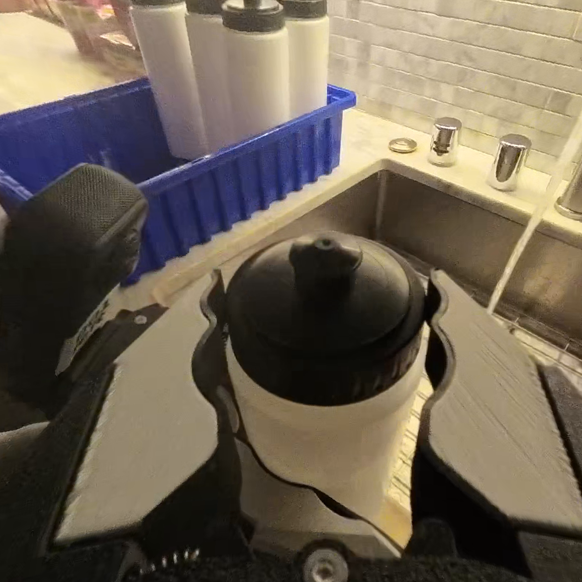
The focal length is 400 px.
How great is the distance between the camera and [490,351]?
0.090m

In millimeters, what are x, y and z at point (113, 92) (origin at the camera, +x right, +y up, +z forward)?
(-236, 266, 596)

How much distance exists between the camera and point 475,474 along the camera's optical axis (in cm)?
6.4

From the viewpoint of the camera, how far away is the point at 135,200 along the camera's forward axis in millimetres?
142

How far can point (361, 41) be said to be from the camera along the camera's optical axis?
0.712 meters

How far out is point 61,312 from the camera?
0.138 m

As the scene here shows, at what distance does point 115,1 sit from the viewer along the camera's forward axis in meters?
0.667

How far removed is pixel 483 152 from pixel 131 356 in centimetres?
69.2

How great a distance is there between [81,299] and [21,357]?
45 mm

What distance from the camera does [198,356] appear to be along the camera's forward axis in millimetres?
95

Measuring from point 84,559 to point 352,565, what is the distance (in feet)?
0.123

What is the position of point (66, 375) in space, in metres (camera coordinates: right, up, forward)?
(-0.091, -0.036, 0.175)

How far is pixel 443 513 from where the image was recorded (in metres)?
0.067

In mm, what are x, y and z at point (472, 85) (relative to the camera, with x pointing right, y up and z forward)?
(280, 308, 608)

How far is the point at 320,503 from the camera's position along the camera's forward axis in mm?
151
